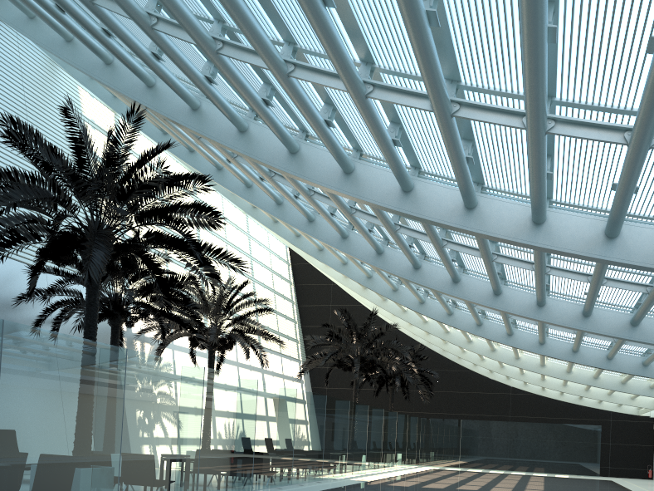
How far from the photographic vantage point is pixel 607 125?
7.34 meters

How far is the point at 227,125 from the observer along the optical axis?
39.6 feet

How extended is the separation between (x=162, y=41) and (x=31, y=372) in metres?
4.50

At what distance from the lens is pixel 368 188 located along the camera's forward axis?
438 inches

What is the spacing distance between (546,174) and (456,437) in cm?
3177

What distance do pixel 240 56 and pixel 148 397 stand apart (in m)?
6.08

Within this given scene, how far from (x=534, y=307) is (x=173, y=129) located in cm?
880

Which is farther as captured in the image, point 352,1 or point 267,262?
point 267,262

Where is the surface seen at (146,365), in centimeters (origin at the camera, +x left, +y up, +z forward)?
(308, -200, 1217)

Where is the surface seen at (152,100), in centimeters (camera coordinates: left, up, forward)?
(287, 231, 1262)

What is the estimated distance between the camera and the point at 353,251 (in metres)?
17.4

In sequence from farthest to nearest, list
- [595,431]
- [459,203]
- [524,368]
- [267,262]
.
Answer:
1. [267,262]
2. [595,431]
3. [524,368]
4. [459,203]

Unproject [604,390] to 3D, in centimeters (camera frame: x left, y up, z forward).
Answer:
(-1233, -636, 3183)

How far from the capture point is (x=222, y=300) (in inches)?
992

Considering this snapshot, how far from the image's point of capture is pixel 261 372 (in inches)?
1384

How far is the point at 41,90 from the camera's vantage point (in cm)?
2355

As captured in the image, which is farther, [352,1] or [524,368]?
[524,368]

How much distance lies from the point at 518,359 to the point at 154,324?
13541 millimetres

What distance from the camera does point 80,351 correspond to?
10.5 m

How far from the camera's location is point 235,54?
883 cm

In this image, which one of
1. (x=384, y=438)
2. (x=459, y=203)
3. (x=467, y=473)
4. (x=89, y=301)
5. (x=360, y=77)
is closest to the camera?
(x=360, y=77)

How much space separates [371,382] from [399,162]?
2326cm
